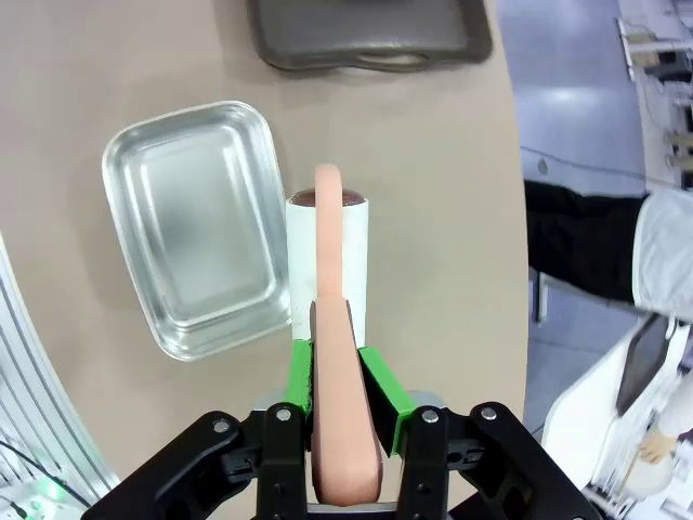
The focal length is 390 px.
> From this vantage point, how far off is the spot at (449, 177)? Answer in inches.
17.1 inches.
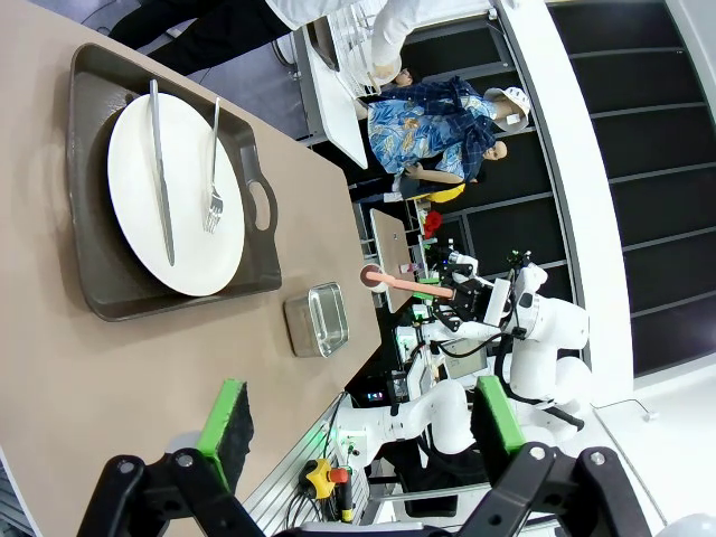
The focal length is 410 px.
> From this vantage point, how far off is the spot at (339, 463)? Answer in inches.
43.7 inches.
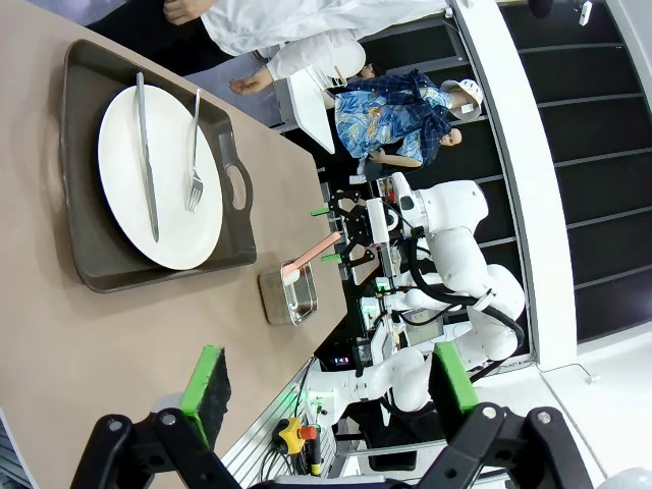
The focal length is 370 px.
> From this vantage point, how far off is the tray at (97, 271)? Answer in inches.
13.1 inches.
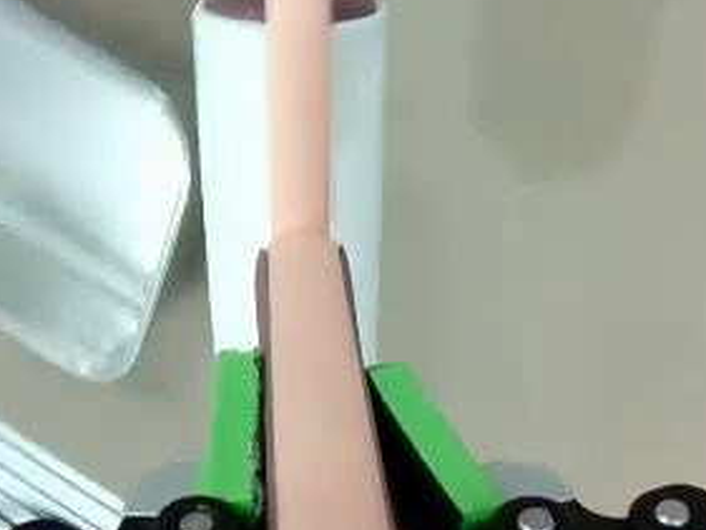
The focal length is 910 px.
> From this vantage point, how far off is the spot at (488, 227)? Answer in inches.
13.8 inches.
